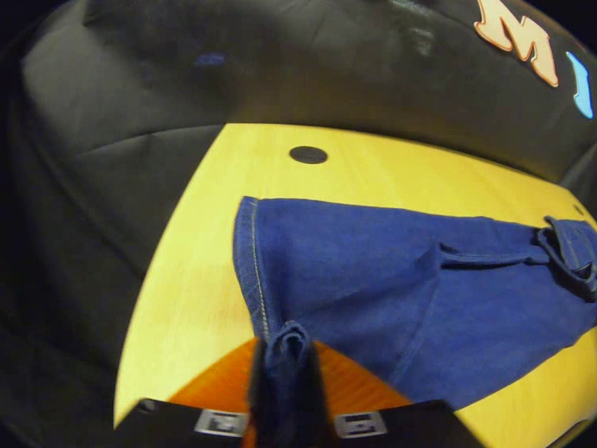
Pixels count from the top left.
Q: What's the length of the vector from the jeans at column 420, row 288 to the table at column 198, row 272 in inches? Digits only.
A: 6.6
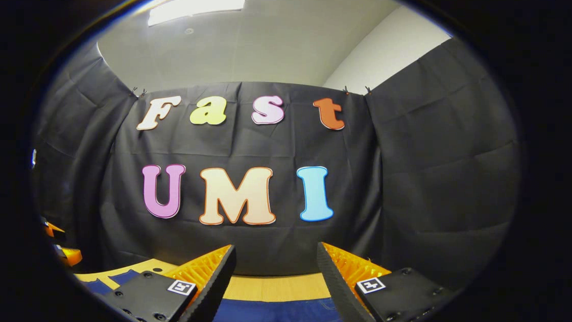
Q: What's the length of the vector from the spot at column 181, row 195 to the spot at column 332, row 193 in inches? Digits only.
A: 30.9
